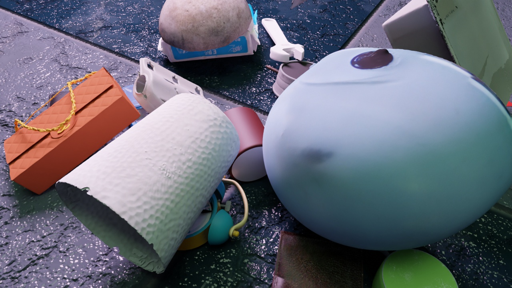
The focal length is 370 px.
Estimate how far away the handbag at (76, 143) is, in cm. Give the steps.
Edge pixels: (10, 178), (123, 91)
Physical size ~ 19.9 cm
Apparent size = sqrt((123 - 10)**2 + (178 - 91)**2) = 143 px
Distance from the camera = focal length * physical size / apparent size = 370 * 19.9 / 143 = 51.5 cm
